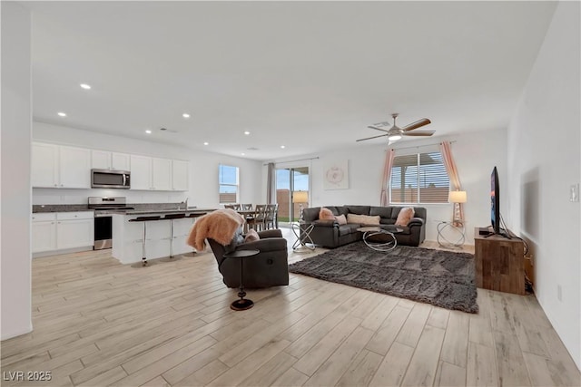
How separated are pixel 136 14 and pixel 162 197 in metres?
5.81

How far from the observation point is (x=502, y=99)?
13.2 ft

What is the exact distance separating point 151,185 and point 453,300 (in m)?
6.88

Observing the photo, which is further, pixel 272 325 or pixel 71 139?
pixel 71 139

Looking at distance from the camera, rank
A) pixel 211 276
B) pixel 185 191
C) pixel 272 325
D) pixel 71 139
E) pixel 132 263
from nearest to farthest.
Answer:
pixel 272 325 < pixel 211 276 < pixel 132 263 < pixel 71 139 < pixel 185 191

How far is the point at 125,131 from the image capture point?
19.1 feet

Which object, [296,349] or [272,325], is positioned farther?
[272,325]

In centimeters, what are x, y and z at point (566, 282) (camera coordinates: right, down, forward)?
(212, 68, 195)

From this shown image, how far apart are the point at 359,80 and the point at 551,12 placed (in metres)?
1.76

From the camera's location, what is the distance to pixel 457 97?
12.9ft

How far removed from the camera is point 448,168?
6.30 metres

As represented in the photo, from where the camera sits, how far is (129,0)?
2004 millimetres

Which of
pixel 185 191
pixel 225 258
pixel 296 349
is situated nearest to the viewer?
pixel 296 349

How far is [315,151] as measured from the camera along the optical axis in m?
8.53

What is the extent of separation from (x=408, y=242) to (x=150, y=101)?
580 centimetres

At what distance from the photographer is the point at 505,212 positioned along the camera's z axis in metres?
5.70

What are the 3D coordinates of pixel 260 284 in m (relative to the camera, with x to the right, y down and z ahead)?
(-0.37, 1.12, 3.14)

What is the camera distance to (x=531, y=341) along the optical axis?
2.01 m

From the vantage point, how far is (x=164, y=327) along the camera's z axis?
2.29 meters

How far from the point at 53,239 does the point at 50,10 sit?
15.3 ft

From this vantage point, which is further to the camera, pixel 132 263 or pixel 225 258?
pixel 132 263

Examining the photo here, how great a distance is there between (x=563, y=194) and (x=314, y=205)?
23.3 ft

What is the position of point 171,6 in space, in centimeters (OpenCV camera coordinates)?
(-97, -151, 206)
